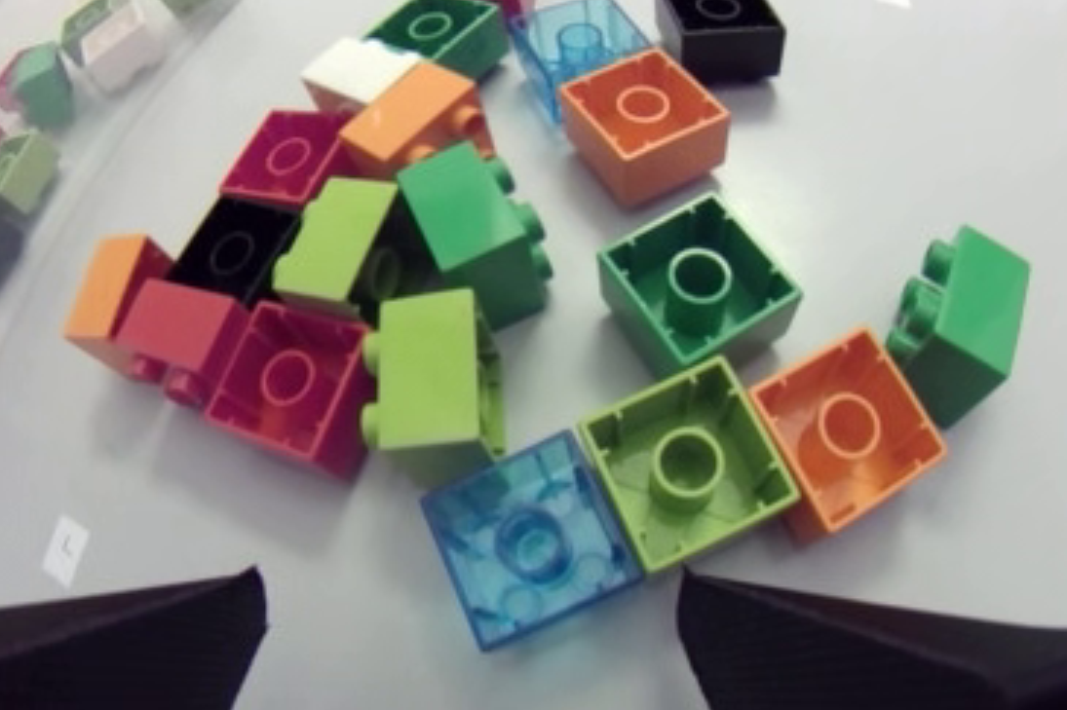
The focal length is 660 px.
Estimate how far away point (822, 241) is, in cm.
14.7
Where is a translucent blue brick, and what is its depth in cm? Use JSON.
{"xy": [527, 527], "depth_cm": 11.9}
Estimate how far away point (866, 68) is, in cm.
16.3
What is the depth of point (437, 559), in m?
0.143
